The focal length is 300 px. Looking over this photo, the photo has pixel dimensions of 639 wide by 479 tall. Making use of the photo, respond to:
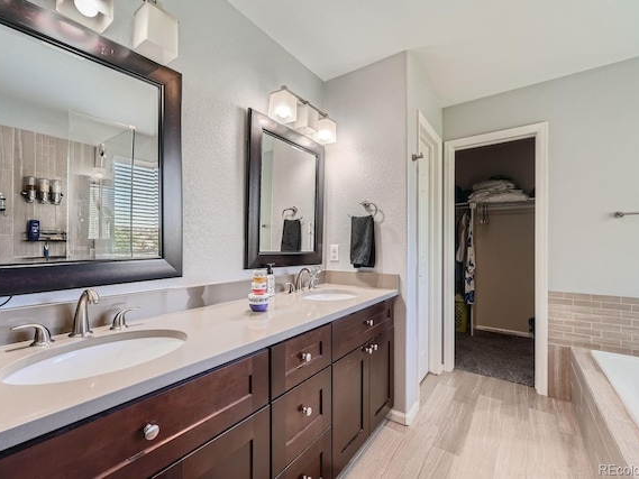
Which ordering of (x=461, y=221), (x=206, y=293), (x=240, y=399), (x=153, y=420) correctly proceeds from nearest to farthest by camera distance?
(x=153, y=420), (x=240, y=399), (x=206, y=293), (x=461, y=221)

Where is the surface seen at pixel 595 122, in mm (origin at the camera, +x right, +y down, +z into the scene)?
(2013, -854, 2218)

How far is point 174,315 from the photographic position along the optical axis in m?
1.19

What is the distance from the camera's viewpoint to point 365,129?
2128 millimetres

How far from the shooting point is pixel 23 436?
0.49 m

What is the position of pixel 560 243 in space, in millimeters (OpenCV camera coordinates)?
(1836, 34, 2309)

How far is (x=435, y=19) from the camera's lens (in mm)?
1709

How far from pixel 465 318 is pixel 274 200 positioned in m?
3.13

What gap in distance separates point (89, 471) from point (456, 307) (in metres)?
3.92

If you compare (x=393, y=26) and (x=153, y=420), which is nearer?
(x=153, y=420)

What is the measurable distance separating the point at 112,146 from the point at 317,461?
5.01ft

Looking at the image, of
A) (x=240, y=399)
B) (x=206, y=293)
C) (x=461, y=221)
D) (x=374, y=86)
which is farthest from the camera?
(x=461, y=221)

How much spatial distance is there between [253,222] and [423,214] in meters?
1.49

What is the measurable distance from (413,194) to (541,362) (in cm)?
167

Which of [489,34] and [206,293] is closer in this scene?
[206,293]

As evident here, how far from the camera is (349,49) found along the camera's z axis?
6.40ft

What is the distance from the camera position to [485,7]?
1622 millimetres

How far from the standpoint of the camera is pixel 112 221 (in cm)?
110

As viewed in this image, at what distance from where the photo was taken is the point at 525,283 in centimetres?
363

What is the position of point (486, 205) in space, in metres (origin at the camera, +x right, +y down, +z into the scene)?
(2.05, -0.41, 3.69)

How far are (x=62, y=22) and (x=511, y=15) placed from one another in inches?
83.9

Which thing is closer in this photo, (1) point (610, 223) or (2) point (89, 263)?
(2) point (89, 263)

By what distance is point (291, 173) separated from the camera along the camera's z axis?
6.39ft
